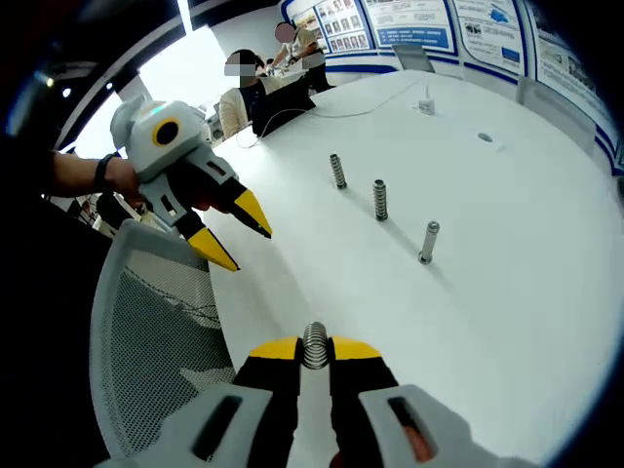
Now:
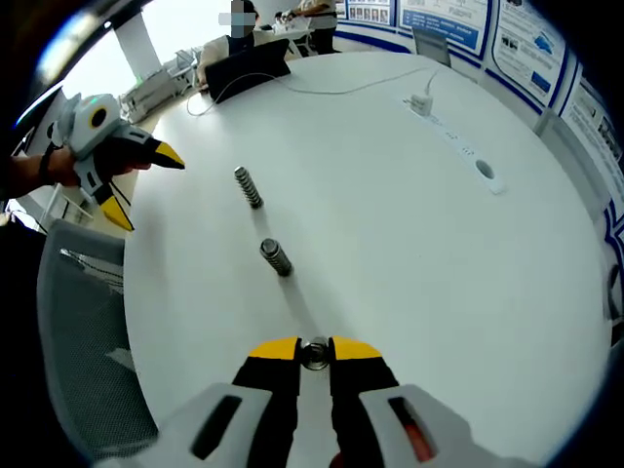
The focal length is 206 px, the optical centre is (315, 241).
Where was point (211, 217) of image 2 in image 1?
[304, 203]
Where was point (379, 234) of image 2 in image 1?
[434, 186]
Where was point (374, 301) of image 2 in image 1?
[449, 223]
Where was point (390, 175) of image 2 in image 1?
[425, 155]
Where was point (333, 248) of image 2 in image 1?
[409, 199]
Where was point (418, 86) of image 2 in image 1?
[420, 94]
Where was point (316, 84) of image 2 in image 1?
[343, 110]
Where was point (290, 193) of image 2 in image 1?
[363, 176]
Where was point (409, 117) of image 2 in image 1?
[420, 118]
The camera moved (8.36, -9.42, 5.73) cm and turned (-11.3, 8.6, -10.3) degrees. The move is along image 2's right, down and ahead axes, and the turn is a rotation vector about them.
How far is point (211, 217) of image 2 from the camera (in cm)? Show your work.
Match in image 1: (304, 203)
Lens distortion: too large to triangulate
Estimated depth ≈ 23.1 cm
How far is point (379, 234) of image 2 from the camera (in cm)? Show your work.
Match in image 1: (434, 186)
Lens distortion: too large to triangulate
Estimated depth ≈ 20.3 cm
